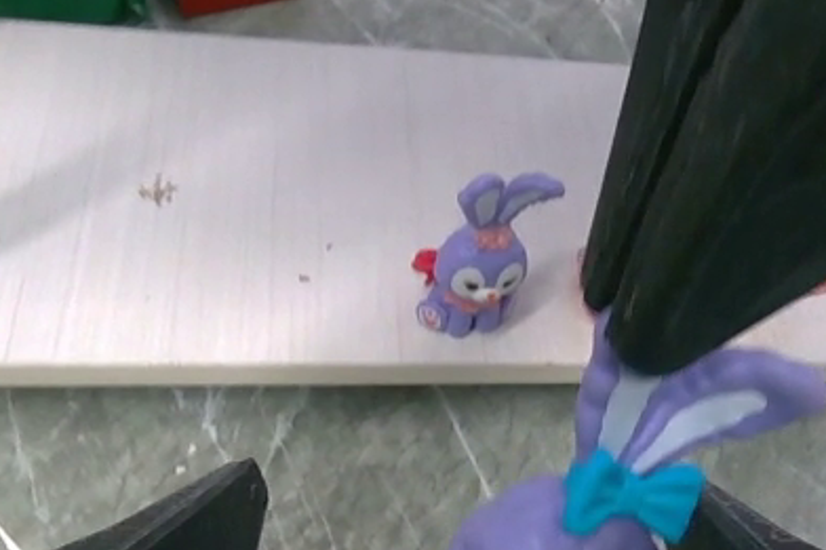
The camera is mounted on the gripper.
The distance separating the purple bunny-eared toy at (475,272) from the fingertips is 173 millimeters.
